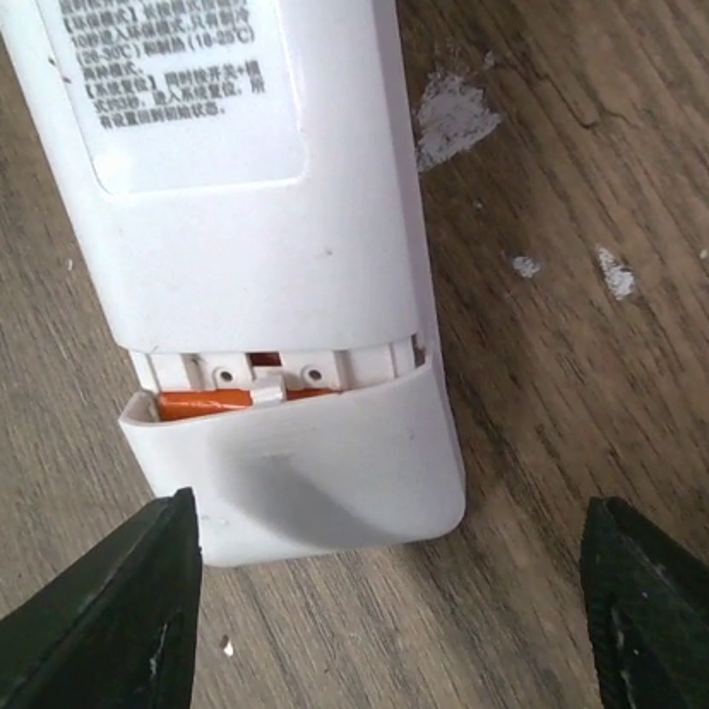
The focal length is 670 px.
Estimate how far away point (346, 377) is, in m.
0.104
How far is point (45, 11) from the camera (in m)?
0.084
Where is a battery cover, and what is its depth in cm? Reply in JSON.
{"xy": [309, 471], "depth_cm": 10.9}
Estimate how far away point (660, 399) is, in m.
0.120
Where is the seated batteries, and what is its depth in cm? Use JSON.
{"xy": [206, 398], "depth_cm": 11.0}
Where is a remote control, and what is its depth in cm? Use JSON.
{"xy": [223, 144], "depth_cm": 8.8}
